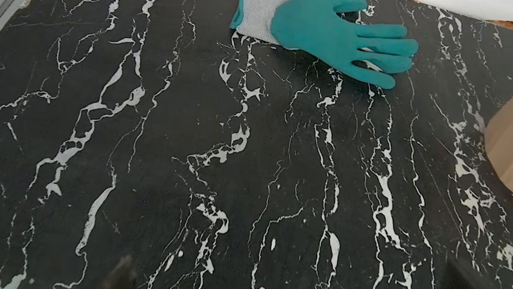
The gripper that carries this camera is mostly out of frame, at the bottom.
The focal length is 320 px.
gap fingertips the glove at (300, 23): 299 millimetres
